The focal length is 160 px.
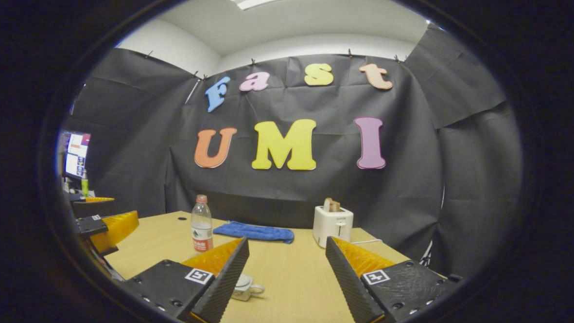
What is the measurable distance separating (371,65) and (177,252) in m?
1.591

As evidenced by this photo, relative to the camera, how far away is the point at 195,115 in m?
1.100

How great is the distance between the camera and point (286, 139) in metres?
0.864

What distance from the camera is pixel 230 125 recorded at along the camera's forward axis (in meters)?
0.993

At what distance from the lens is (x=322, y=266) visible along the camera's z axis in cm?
36.6

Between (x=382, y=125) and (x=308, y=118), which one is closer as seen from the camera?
(x=382, y=125)

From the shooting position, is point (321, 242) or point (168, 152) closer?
point (321, 242)

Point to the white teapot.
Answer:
(244, 286)

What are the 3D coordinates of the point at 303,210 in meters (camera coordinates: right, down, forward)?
(0.083, 0.287, 0.761)

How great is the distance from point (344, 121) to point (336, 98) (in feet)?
0.650

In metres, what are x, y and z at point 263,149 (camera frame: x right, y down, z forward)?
(-0.135, -0.079, 0.887)

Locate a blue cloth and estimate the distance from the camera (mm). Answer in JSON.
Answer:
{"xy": [254, 231], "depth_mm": 630}

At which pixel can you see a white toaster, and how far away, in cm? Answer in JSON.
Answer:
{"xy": [333, 224], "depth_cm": 50.0}

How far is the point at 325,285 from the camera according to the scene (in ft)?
0.846

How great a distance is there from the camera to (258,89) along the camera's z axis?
102.0 centimetres

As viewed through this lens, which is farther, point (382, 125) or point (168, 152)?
point (168, 152)

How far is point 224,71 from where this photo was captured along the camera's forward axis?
3.969 ft

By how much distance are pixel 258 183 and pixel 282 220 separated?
0.864 ft

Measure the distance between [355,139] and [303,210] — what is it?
19.53 inches

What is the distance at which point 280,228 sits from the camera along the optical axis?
691mm
